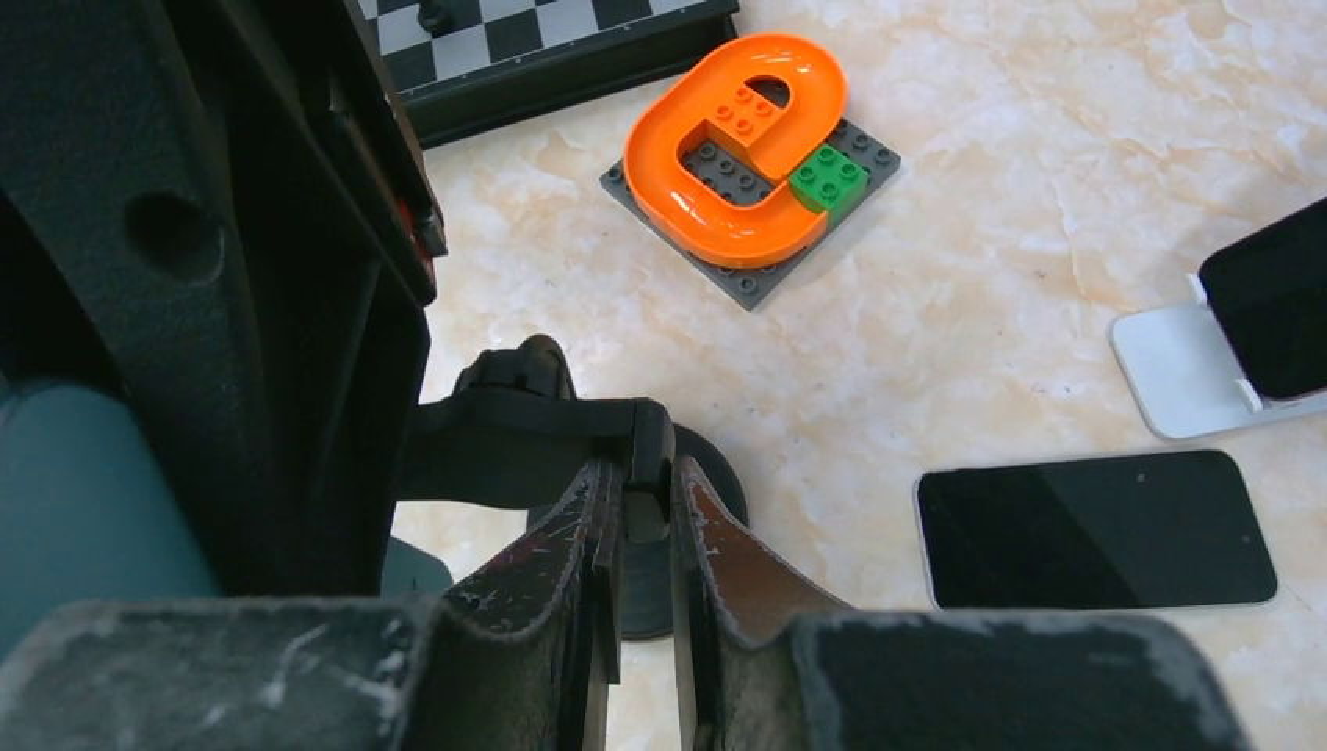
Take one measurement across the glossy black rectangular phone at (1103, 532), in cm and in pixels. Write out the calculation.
True size ≈ 14.6 cm
Edges: (924, 541), (1257, 525)
Apparent size = √((1257 − 924)² + (541 − 525)²) = 333 px
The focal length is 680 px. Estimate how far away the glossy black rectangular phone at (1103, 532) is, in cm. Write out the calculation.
Depth = focal length × true size ÷ apparent size = 680 × 14.6 ÷ 333 = 29.8 cm
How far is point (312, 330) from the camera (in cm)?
10.3
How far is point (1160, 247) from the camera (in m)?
0.360
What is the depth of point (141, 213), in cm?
6.8
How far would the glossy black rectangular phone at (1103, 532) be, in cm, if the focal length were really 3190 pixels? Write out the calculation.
Depth = focal length × true size ÷ apparent size = 3190 × 14.6 ÷ 333 = 139.9 cm
